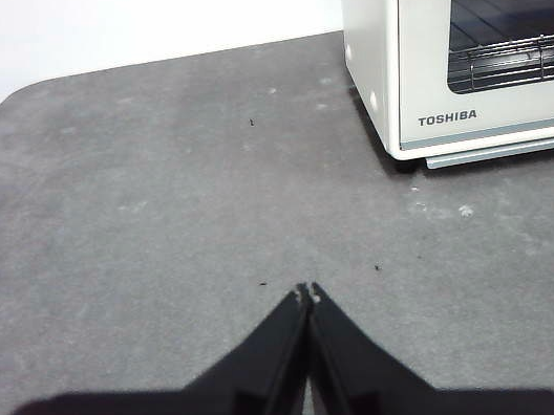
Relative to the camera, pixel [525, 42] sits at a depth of 12in.
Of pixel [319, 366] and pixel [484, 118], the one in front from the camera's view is pixel [319, 366].
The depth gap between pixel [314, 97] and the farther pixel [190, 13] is 6in.
